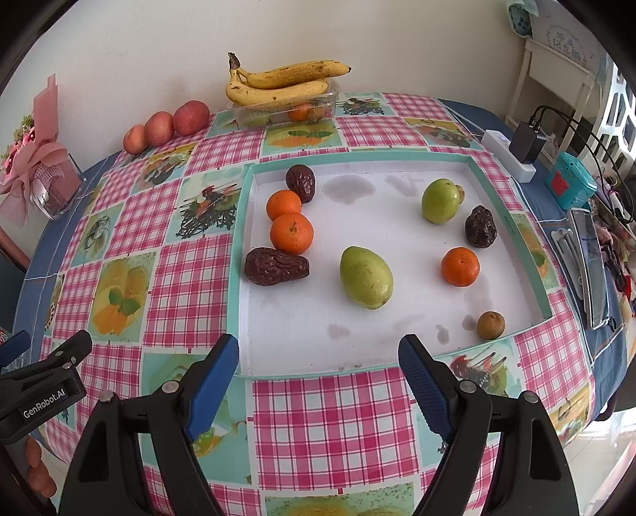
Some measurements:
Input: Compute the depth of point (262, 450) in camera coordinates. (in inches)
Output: 5.9 in.
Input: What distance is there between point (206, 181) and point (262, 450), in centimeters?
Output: 32.7 cm.
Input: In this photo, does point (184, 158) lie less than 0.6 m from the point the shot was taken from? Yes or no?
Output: Yes.
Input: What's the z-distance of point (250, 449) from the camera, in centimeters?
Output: 15.0 cm.
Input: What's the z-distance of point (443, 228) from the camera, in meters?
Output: 0.236 m.
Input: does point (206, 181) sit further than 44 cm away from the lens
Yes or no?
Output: No.
